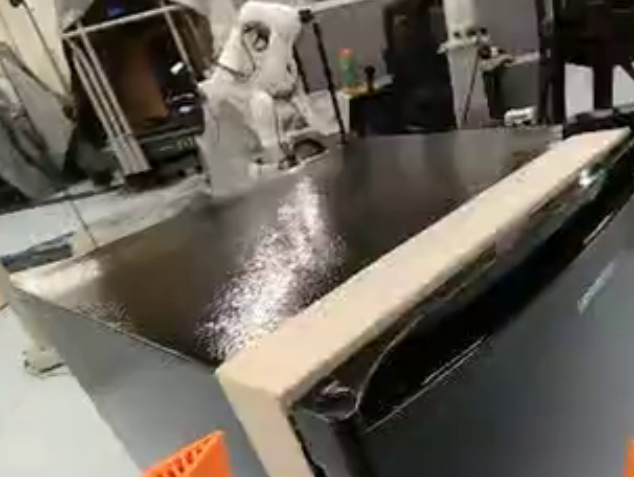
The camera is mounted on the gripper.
What's the z-distance of the surface at (358, 172) from the camera in cm? Leave out the unit.
56.1
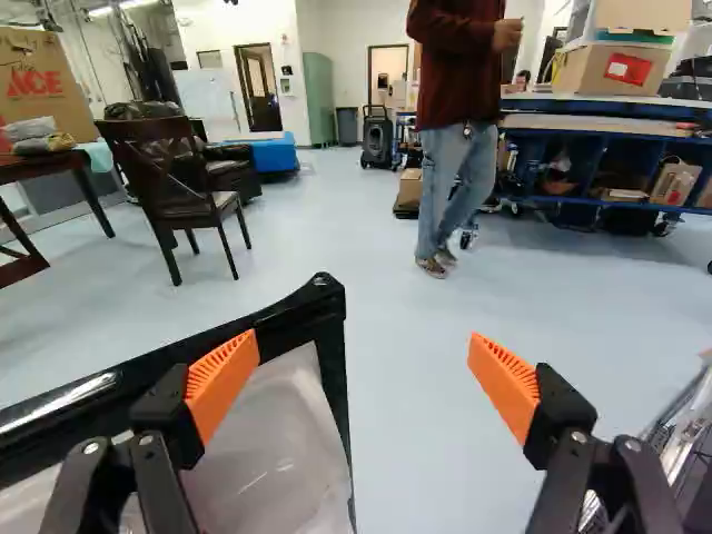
What's the z-distance of the surface at (510, 272) from the camera in cm? Leave out the unit.
176.8
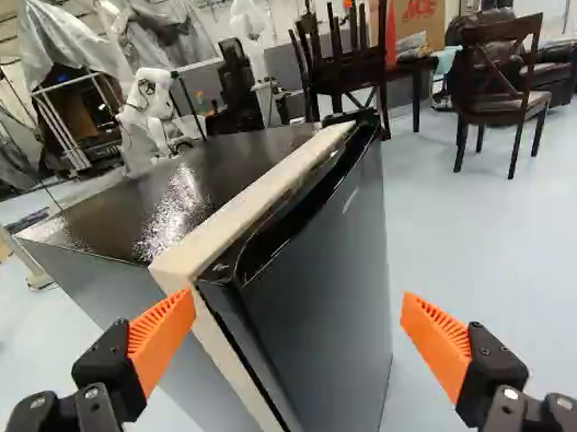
What's the z-distance of the surface at (475, 103) from the camera in cm? Leave out the unit.
173.6
